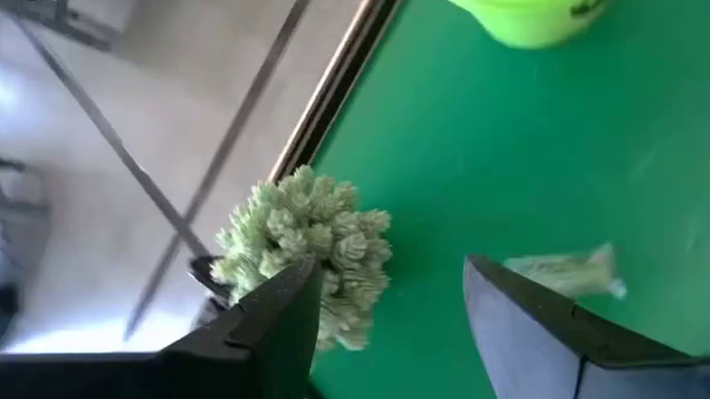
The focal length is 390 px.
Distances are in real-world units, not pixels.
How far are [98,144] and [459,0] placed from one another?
9.007ft

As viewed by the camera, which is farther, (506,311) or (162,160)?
(162,160)

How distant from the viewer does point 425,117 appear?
377 mm

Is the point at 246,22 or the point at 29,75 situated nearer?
the point at 246,22

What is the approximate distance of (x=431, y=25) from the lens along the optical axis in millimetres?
385

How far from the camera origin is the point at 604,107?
0.983 ft

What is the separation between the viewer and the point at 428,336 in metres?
0.350

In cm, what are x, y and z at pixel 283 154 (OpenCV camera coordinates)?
(-8.1, -5.2, 44.9)

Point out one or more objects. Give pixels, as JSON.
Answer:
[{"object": "spiky pale-green plant", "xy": [312, 254]}]

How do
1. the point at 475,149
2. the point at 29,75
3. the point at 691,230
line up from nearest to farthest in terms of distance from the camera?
the point at 691,230
the point at 475,149
the point at 29,75

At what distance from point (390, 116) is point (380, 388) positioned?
265 mm

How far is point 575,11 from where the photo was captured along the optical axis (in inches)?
10.73

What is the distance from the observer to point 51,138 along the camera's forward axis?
9.143 ft

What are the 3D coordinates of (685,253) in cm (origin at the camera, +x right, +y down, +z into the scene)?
(22.6, 3.7, 26.4)

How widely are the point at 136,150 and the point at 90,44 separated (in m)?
0.896

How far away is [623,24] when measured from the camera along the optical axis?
0.981ft

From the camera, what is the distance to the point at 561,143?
0.312m

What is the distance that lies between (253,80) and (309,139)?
146.0 centimetres
